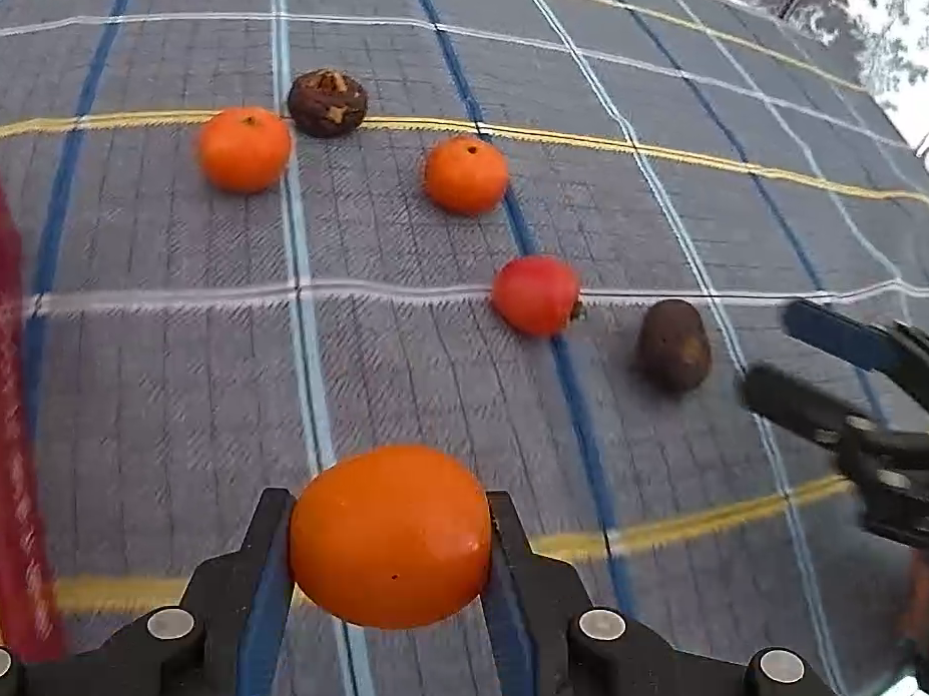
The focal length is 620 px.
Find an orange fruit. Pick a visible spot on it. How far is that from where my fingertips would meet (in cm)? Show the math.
Where the fingertips would meet: at (381, 506), depth: about 13.1 cm
Orange fruit: at (393, 525), depth: about 9.7 cm
Forward = object depth - fingertip depth = 9.7 - 13.1 = -3.4 cm
Right of the fingertips: about 0.2 cm
Down from the fingertips: about -0.6 cm
Straight-line distance = sqrt(forward^2 + right^2 + down^2) = sqrt((-3.4)^2 + 0.2^2 + (-0.6)^2) = 3.5 cm
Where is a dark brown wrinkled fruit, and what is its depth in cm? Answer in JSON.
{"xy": [327, 104], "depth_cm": 27.2}
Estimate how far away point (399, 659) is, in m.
0.173
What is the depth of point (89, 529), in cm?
17.5
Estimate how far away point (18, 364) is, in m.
0.190
